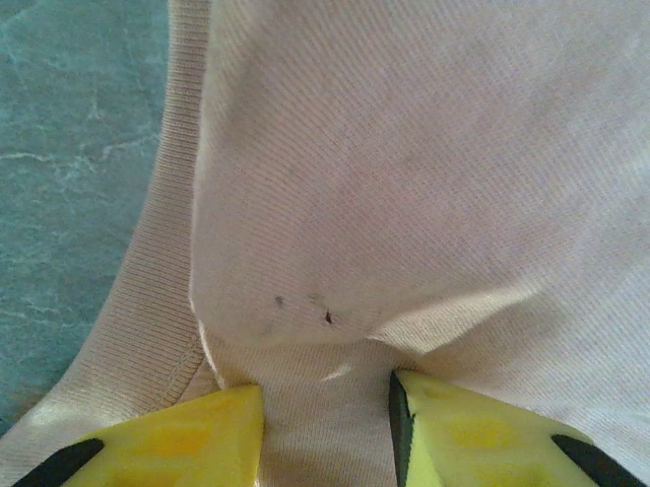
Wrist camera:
In this image, the depth of the dusty-pink t-shirt at (406, 183) is roughly 7.5 centimeters.
The distance separating the point at (481, 134) and the dusty-pink t-shirt at (406, 183) is roughly 1.7 centimeters.
Looking through the camera, the point at (481, 134) is about 7.5 centimeters away.
